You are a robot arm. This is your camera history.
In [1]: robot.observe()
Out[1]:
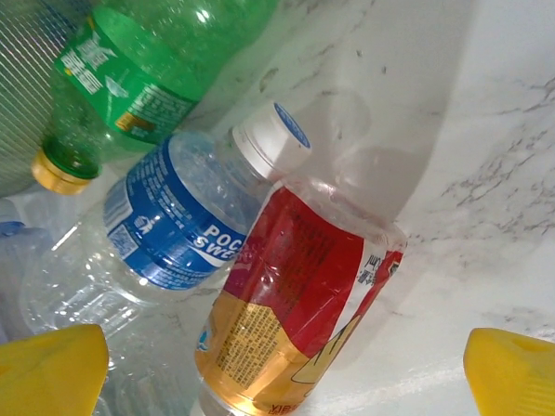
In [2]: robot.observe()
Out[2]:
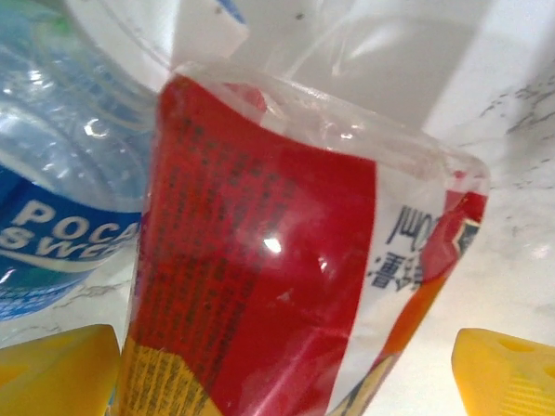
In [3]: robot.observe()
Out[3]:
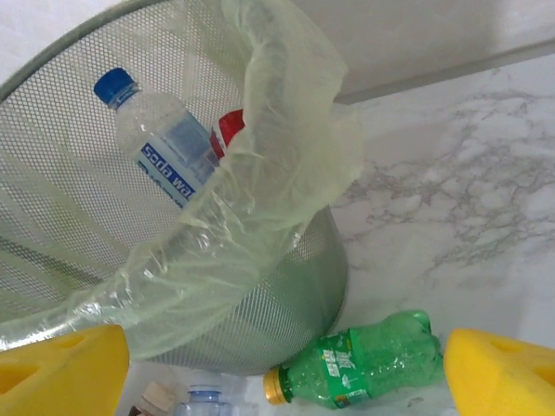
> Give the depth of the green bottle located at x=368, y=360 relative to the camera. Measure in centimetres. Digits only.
30.1
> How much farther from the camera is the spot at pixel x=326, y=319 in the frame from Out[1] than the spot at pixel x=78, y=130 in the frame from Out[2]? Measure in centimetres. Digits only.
6.0
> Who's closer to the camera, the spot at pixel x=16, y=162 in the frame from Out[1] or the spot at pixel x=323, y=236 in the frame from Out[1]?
spot at pixel x=323, y=236 in the frame from Out[1]
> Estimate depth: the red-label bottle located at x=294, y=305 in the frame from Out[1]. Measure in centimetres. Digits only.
13.3
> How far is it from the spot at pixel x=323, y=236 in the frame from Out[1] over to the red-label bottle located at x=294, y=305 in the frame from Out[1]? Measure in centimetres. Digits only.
2.8
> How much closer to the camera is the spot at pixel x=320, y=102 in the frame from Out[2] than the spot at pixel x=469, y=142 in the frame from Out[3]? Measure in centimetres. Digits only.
33.4
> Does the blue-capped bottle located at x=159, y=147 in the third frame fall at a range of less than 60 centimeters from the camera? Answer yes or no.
yes
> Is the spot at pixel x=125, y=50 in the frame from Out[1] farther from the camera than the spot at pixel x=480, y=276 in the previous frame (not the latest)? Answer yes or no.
yes
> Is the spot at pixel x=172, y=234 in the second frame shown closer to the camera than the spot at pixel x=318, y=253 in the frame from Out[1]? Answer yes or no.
yes
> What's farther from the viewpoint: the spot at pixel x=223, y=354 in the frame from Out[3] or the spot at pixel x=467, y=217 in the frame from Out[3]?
spot at pixel x=467, y=217 in the frame from Out[3]
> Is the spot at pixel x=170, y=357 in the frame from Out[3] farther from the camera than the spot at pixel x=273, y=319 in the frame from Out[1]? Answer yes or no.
yes
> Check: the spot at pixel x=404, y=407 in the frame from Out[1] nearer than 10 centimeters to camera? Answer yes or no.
no
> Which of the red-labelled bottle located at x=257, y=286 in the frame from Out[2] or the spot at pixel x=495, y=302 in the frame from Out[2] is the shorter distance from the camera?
red-labelled bottle located at x=257, y=286 in the frame from Out[2]
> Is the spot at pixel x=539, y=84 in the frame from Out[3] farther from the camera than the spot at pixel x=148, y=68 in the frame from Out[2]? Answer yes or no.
yes
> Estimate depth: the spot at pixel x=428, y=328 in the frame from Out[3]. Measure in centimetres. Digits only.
30.6
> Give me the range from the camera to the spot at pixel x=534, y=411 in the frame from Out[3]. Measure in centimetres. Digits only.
6.2
